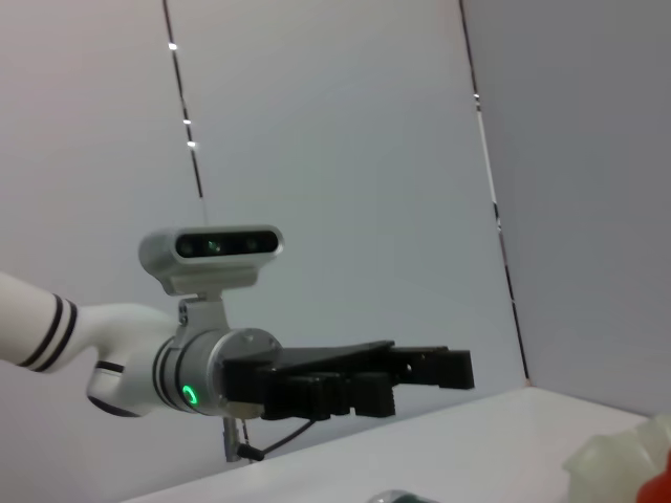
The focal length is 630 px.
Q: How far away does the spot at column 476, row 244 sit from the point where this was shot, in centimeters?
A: The camera is 91.4 cm from the spot at column 476, row 244.
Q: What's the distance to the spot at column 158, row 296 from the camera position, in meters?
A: Looks like 0.816 m.
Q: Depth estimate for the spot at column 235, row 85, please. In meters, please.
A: 0.841 m, roughly.
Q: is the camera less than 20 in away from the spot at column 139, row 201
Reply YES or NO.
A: NO
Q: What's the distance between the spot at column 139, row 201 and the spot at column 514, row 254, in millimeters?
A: Around 512 mm, point to point.
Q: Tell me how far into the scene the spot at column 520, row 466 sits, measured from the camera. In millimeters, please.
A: 643 mm.
